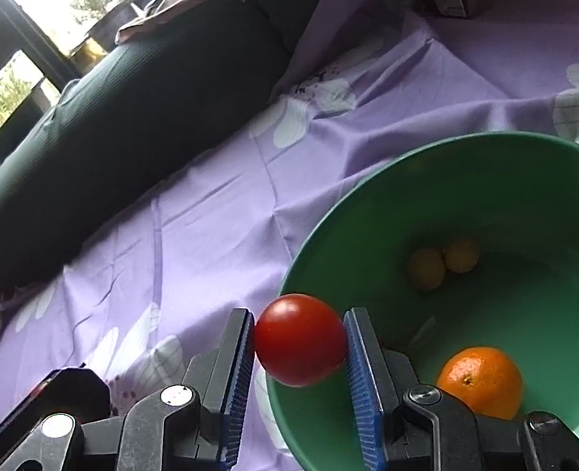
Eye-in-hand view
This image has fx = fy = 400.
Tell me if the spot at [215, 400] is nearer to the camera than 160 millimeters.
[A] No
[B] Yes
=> B
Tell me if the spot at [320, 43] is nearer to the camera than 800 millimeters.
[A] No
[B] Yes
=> B
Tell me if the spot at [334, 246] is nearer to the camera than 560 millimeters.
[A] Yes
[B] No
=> A
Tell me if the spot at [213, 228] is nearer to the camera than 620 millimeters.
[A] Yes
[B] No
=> A
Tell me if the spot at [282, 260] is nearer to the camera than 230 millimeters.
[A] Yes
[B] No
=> B
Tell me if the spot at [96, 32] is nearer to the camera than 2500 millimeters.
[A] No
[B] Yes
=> B
